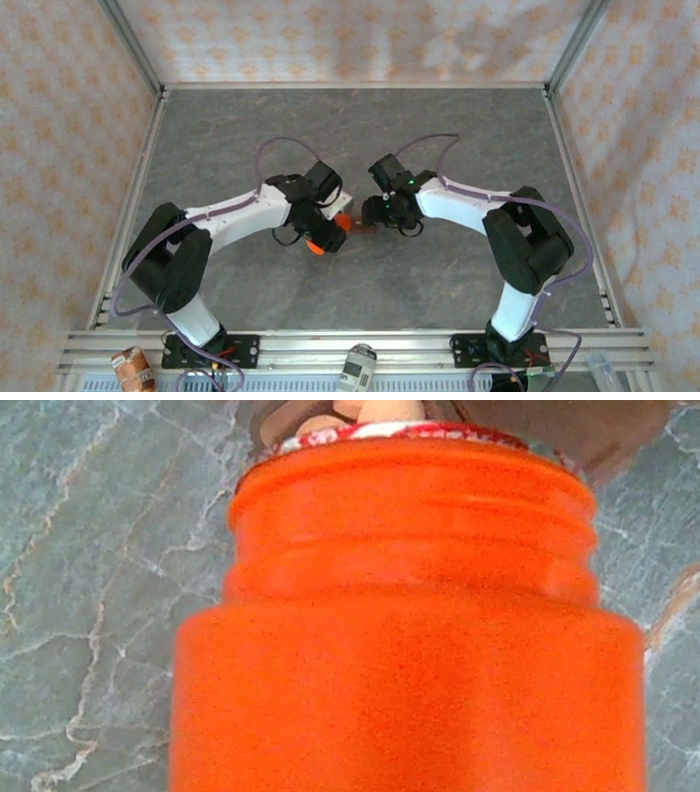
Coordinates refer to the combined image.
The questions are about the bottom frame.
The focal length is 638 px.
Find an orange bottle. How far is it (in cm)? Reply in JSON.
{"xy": [405, 767], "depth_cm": 5.3}
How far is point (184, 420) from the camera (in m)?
0.108
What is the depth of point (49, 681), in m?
0.113
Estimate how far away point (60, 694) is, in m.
0.114
